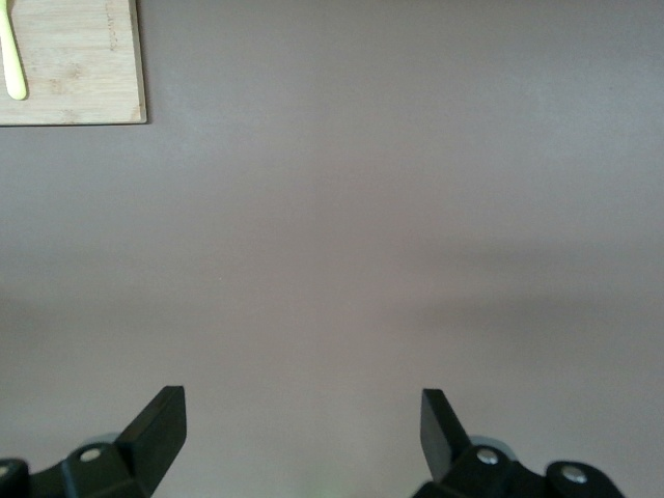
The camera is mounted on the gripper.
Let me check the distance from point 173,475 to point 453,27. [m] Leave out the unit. 0.79
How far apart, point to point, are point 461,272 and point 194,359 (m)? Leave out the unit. 0.42
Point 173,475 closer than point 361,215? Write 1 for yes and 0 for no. 0
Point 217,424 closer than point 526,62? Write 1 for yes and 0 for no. 0
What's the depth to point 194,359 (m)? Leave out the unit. 0.61
